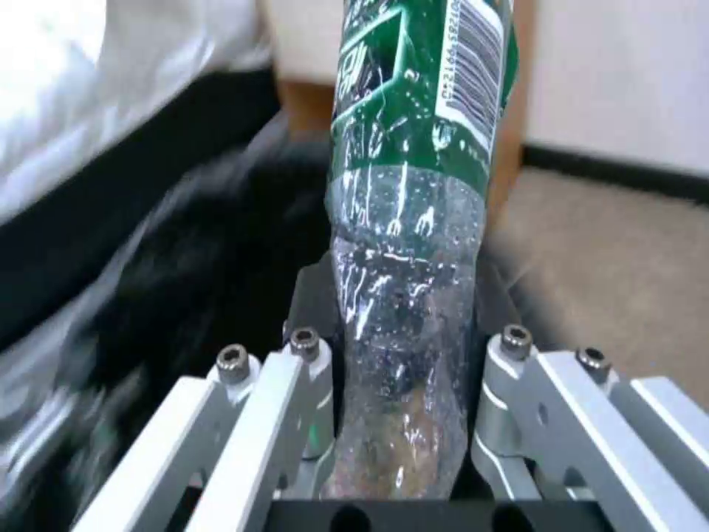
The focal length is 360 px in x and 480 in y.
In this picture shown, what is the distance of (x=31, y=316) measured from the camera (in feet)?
1.766

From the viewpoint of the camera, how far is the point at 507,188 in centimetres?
79.3

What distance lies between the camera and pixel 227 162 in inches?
28.60

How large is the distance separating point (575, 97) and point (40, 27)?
34.89 inches

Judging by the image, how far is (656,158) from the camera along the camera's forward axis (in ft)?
2.236

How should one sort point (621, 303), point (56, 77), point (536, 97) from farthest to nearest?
point (536, 97) → point (621, 303) → point (56, 77)

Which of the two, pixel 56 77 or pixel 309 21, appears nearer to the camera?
pixel 56 77

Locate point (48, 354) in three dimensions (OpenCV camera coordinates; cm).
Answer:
(-45.9, 10.0, 53.1)

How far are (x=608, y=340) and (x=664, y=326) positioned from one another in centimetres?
8.6

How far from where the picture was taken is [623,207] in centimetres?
71.4

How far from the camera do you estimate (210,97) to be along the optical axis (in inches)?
26.60

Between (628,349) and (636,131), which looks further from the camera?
(636,131)

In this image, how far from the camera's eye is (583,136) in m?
0.742

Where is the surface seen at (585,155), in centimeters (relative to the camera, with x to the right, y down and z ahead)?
(48.9, -17.5, 75.3)

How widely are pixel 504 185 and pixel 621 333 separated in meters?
0.313

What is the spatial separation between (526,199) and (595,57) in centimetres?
23.0

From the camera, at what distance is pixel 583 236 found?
2.265 ft

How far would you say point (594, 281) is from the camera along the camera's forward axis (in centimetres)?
62.5

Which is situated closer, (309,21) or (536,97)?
(309,21)

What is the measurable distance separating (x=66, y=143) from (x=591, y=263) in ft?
2.830

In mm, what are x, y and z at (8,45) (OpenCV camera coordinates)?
(-421, -201, 436)

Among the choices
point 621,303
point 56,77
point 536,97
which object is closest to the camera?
point 56,77

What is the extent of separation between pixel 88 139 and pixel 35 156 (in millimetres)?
64
